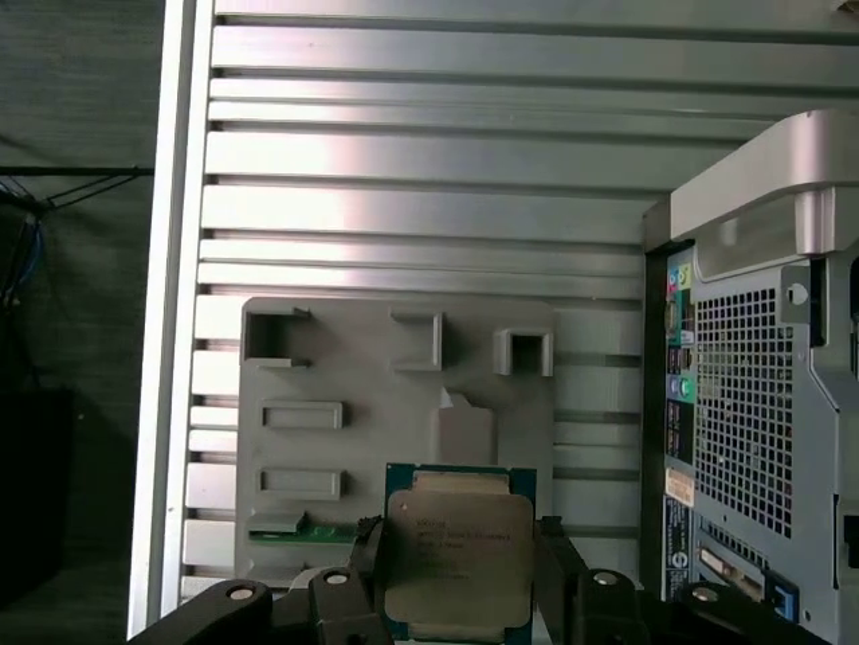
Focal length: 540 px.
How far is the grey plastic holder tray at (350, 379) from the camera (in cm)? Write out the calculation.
Physical size ≈ 21.6 cm
Opposite edges: (239, 442), (552, 442)
Size in the image = 552 − 239 = 313 px
Depth = focal length × physical size / size in the image = 540 × 21.6 / 313 = 37.3 cm
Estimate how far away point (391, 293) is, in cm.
37.9
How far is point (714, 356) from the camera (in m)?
0.295
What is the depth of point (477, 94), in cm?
38.3
